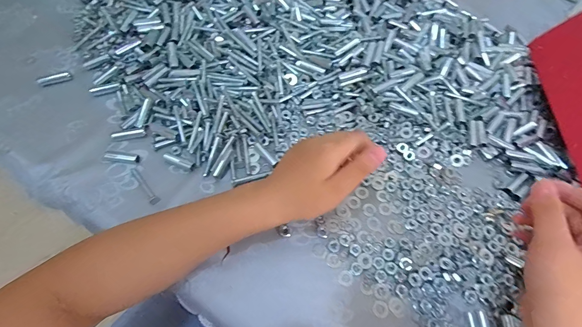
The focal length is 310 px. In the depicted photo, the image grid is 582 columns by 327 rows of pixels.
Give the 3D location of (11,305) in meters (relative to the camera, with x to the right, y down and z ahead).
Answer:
(-0.238, 0.121, 0.260)

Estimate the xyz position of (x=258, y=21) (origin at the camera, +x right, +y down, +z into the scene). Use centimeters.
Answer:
(-5.1, -21.9, 47.1)

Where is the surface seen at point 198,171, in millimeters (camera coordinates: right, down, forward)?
(-114, 10, 376)

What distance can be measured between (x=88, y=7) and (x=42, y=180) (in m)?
0.313

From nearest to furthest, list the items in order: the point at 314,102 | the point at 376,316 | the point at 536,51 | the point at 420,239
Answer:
1. the point at 376,316
2. the point at 420,239
3. the point at 314,102
4. the point at 536,51

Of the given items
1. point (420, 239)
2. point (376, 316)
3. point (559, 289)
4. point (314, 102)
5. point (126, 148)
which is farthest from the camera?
point (314, 102)

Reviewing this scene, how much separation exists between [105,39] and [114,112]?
0.460 ft

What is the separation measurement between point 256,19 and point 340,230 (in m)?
0.341

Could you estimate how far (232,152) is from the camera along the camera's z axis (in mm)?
380

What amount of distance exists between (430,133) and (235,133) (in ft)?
0.851

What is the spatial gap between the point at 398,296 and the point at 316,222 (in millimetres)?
115

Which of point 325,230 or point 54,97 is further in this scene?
point 54,97

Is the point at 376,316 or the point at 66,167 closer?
the point at 376,316

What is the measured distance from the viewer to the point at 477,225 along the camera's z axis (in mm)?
360

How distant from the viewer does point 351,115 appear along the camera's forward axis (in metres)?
0.434

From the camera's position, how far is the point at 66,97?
42.2cm

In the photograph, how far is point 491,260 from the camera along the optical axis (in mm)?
339

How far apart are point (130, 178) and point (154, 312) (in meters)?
0.229

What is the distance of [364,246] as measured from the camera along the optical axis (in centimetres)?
34.1

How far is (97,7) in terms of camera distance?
1.606ft

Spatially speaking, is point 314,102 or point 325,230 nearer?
point 325,230

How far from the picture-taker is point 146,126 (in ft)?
1.298

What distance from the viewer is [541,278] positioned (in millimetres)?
223
